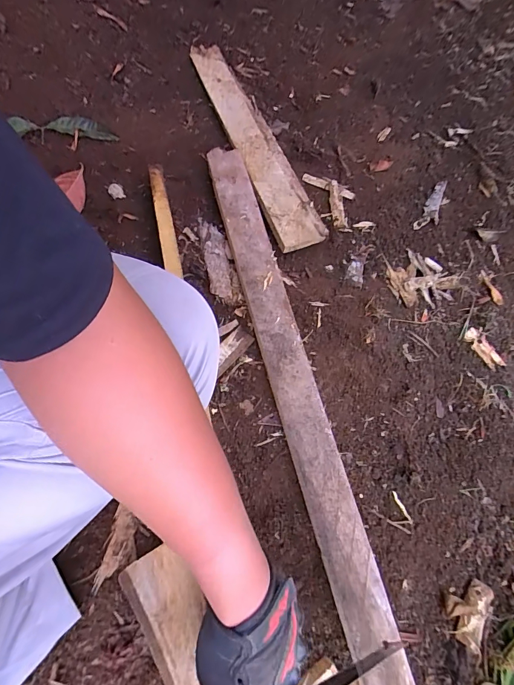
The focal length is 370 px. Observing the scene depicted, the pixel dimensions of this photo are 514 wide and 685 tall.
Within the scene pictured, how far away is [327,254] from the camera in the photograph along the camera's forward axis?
64.3 centimetres

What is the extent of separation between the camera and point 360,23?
93.4cm

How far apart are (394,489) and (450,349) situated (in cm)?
28.7

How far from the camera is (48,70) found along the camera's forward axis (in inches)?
24.95

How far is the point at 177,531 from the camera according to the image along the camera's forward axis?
0.25m

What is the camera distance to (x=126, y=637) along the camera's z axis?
16.31 inches

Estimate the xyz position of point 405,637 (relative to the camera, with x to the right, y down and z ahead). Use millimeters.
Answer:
(189, 375, 474)

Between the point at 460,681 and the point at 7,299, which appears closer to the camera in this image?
the point at 7,299

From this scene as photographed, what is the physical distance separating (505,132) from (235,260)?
0.89m

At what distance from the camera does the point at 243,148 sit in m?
0.66

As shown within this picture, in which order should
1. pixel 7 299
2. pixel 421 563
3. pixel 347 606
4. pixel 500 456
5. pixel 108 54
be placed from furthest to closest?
pixel 108 54 > pixel 500 456 > pixel 421 563 > pixel 347 606 > pixel 7 299

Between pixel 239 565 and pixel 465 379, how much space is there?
0.56 meters

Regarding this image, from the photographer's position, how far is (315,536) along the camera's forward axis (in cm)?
47.2

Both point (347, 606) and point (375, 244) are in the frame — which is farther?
point (375, 244)

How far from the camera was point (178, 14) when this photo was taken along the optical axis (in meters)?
0.77

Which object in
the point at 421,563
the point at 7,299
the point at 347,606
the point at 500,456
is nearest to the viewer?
the point at 7,299

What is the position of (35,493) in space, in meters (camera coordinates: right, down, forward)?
(-0.161, 0.110, 0.271)

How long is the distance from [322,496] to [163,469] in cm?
30.6

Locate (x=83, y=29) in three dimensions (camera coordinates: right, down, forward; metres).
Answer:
(-0.323, -0.585, 0.696)

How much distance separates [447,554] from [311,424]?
270 mm

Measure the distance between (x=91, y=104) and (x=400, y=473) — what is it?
77.1cm

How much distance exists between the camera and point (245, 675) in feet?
0.86
